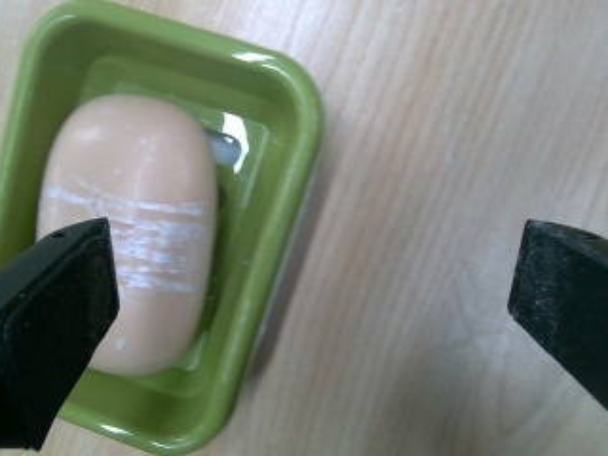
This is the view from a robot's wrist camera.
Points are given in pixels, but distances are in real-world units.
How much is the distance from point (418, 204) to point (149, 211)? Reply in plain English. My estimate is 3.6in.
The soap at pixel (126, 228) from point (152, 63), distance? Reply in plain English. Looks like 2.2in.
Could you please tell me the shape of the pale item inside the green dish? A rounded oval
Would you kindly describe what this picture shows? A pale, peach-coloured bar that looks like soap sits in a green tray on a light wood-grain surface, with two dark gripper fingers at the left and right edges.
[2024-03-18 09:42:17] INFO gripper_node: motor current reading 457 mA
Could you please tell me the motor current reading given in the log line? The motor current reading is 457 mA.
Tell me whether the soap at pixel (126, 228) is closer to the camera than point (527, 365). yes
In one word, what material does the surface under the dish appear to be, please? Wood
